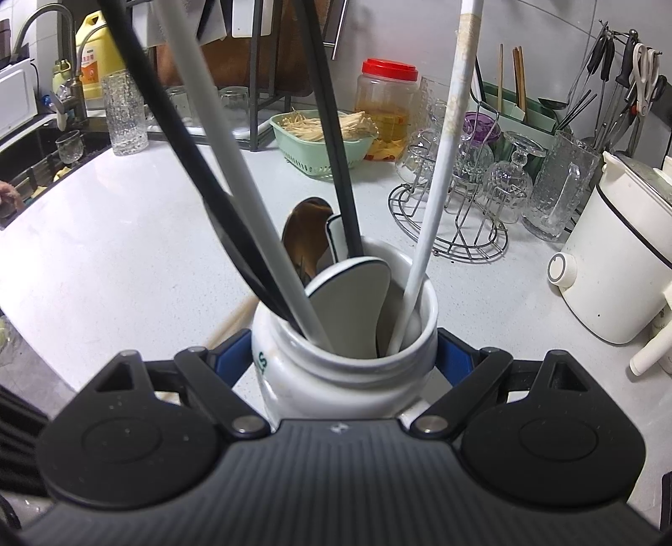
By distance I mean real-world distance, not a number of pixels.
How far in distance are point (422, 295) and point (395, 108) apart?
423 mm

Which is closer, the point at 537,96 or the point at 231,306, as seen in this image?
the point at 231,306

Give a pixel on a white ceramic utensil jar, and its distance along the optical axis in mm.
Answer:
[336, 378], 87 mm

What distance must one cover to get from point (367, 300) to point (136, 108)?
56.0 centimetres

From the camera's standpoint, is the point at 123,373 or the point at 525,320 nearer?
the point at 123,373

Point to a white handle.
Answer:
(441, 167)

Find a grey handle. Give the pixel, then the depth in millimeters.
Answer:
[235,167], 61 millimeters

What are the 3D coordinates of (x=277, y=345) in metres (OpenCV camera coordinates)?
(-0.020, 0.028, 0.095)

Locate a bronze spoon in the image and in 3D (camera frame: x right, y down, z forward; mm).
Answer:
(304,234), at (-13, -8, 112)

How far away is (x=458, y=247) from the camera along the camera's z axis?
0.354 m

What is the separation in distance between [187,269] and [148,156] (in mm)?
315

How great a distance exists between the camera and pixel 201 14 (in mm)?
345

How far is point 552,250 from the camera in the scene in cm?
38.3

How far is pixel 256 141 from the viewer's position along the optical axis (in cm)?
46.8

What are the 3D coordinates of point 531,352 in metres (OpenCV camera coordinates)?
(0.188, 0.092, 0.252)

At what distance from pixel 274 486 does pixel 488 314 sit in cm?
29.2

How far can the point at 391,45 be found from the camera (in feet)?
1.488

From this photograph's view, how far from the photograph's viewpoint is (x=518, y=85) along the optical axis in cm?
36.9

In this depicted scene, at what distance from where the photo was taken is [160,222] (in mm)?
325

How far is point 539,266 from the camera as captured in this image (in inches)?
13.75

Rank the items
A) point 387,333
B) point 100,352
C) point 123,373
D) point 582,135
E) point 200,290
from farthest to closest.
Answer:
point 582,135, point 200,290, point 100,352, point 387,333, point 123,373
